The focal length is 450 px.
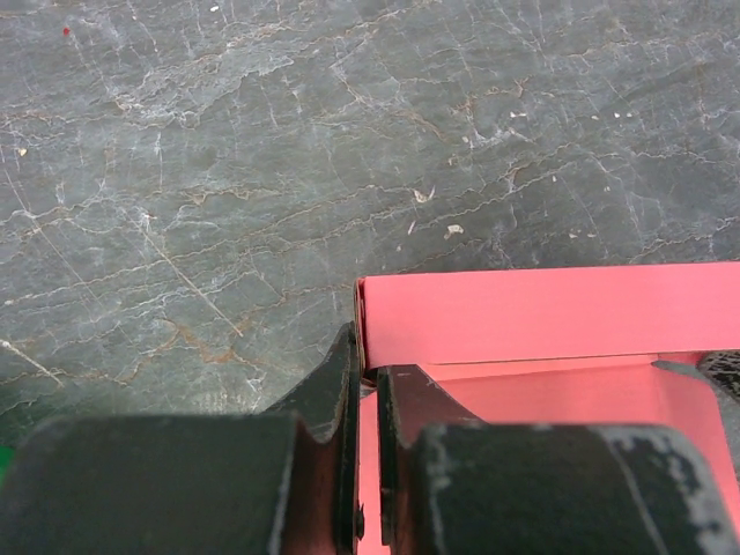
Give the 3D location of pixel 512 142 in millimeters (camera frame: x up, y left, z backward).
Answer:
(75, -75, -249)

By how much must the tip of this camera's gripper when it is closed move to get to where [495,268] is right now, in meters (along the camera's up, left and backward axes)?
(0.025, -0.064, -0.089)

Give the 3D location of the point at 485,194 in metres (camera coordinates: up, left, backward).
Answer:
(0.045, -0.058, -0.244)

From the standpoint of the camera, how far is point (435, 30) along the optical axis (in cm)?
25.7

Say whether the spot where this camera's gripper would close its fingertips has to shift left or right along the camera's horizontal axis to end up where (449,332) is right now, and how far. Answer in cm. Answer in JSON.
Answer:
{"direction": "right", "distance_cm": 1.9}

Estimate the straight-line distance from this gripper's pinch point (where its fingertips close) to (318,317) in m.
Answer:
0.085

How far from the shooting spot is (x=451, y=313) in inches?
4.30

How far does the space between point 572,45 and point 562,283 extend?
0.702 ft

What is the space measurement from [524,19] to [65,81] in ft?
0.847

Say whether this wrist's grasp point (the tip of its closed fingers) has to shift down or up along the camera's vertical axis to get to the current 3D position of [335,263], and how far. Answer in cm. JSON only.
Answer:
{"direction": "up", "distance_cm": 2.7}

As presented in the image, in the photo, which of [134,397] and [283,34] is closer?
[134,397]

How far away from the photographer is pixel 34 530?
29mm

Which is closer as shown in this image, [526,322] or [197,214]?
[526,322]

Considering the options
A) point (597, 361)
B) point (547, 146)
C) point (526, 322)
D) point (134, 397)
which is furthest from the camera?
point (547, 146)

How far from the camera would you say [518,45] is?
25.9 centimetres

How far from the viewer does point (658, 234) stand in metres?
0.246

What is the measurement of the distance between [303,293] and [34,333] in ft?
0.438

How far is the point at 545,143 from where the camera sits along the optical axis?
0.250m

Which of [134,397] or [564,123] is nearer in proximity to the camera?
[134,397]

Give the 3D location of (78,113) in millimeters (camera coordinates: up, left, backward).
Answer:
(88, 159, -239)

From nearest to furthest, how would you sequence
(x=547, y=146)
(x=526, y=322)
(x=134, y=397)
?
(x=526, y=322) < (x=134, y=397) < (x=547, y=146)

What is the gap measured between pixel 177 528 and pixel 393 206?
21.9 centimetres

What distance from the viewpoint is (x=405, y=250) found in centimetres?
23.7

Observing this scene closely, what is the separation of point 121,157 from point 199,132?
4.2cm

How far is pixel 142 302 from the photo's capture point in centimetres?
22.6

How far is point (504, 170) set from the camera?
24.7 centimetres

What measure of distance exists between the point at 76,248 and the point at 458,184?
0.200 meters
